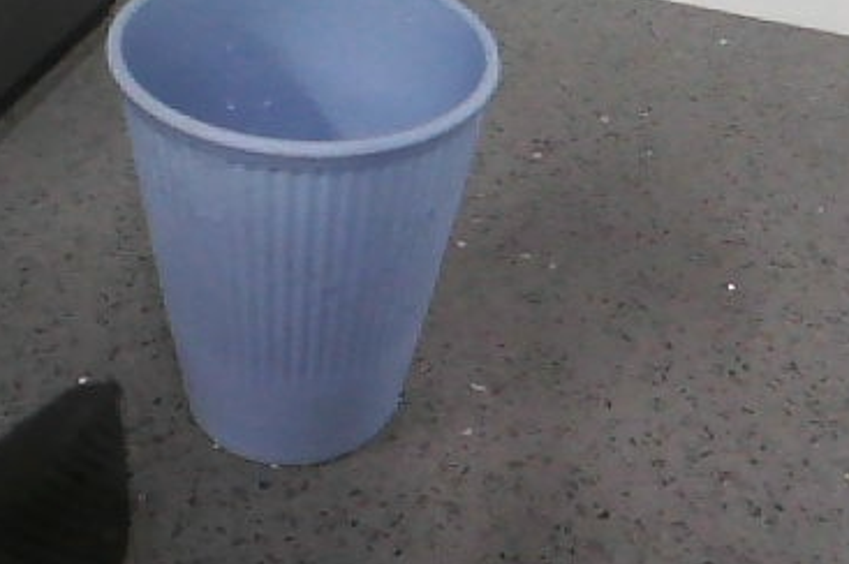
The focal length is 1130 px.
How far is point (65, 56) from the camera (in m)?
0.42
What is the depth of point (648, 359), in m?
0.33
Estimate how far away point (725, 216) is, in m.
0.40
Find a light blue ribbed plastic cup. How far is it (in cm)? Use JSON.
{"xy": [306, 95], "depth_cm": 27.7}
